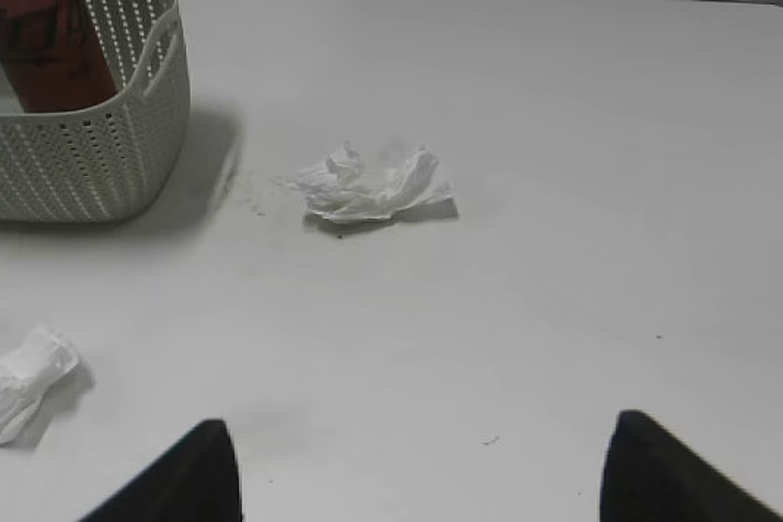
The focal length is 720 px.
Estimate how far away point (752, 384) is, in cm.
38.5
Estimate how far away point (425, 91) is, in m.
0.543
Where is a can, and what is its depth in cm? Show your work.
Pixel: (49, 53)
Edge pixels: (4, 66), (92, 30)
Size in the image = sqrt((92 - 4)^2 + (66 - 30)^2) = 95 px
Actual size: about 5.0 cm
Distance from the camera = focal length * actual size / size in the image = 720 * 5.0 / 95 = 37.9 cm
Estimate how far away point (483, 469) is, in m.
0.354
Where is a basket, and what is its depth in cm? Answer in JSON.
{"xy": [79, 160], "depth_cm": 39.1}
